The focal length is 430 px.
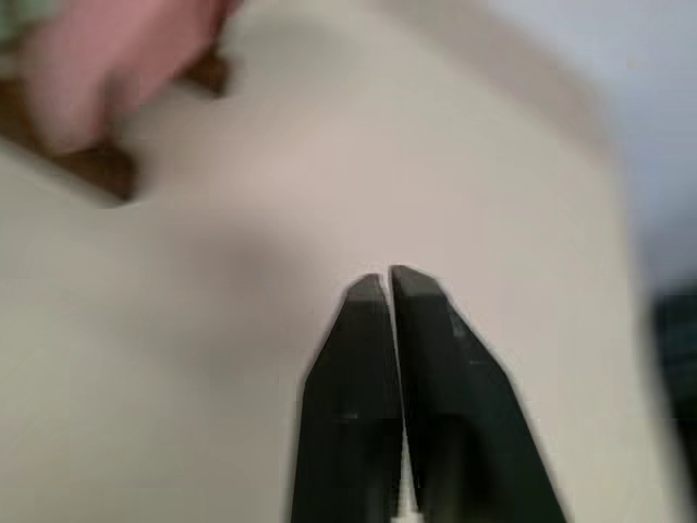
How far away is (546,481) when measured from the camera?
0.186ft

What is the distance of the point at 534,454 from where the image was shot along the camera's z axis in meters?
0.059

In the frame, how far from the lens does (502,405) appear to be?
0.205 feet

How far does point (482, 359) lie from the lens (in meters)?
0.068

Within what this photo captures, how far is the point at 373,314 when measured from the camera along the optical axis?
0.075 m
